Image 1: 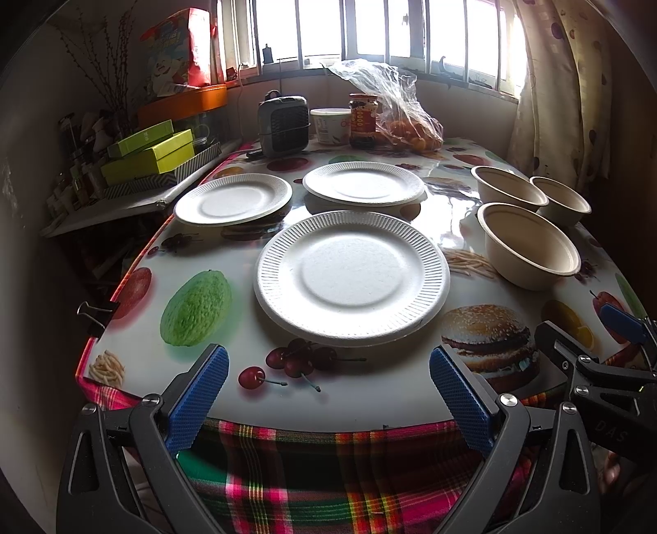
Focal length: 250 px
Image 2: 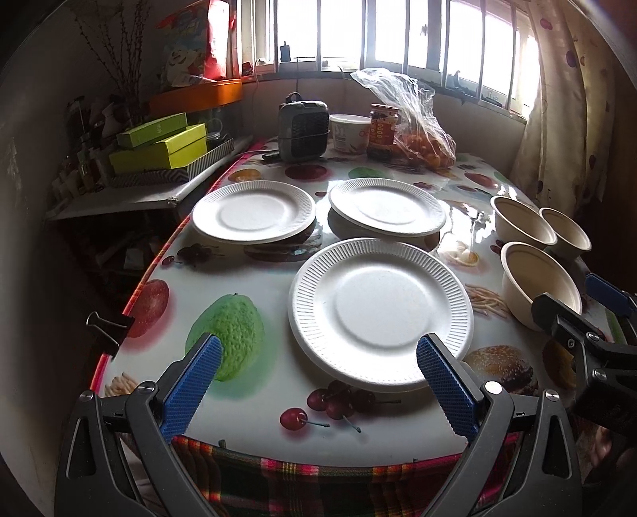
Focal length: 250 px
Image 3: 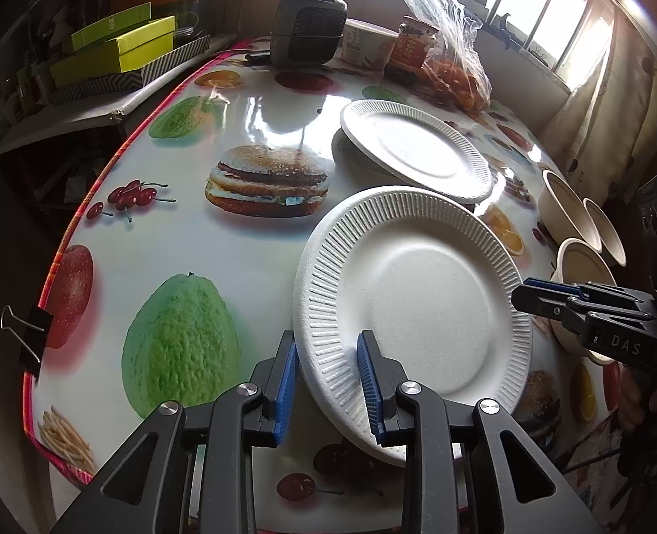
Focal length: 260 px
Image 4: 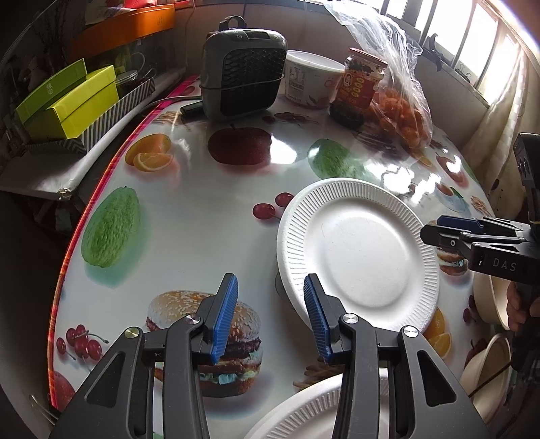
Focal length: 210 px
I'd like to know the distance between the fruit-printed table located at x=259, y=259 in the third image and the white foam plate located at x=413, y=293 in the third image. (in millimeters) approx. 96 millimeters
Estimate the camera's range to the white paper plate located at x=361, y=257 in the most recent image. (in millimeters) approx. 172 millimeters
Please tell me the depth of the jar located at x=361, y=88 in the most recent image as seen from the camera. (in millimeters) approx. 239 millimeters
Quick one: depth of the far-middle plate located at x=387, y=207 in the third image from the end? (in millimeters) approx. 345 millimeters
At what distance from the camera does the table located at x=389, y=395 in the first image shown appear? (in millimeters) approx. 145 millimeters
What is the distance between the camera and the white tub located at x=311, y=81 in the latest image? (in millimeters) approx. 273 millimeters
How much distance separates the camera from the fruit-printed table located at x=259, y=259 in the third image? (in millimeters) approx. 158 millimeters
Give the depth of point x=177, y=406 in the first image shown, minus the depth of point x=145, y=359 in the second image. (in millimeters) -110 millimeters
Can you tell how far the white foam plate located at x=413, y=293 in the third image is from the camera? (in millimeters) approx. 152 millimeters
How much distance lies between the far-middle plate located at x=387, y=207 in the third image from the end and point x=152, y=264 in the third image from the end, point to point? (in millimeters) approx. 338 millimeters
